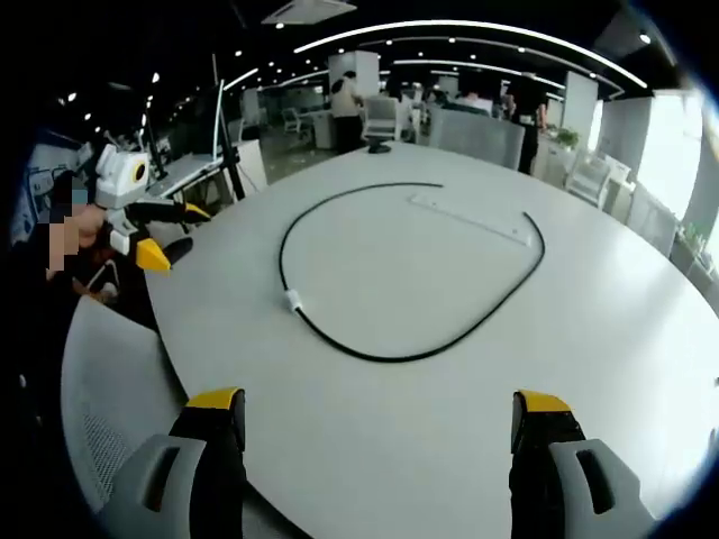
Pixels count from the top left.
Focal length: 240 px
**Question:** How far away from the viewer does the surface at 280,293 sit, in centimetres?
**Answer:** 35

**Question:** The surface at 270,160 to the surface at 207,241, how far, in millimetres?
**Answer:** 3916

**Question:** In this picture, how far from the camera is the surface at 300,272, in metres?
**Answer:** 0.38

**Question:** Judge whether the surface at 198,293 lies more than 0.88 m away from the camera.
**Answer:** no

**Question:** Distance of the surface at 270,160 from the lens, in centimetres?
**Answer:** 356

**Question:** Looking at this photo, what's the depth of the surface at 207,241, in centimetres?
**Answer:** 48

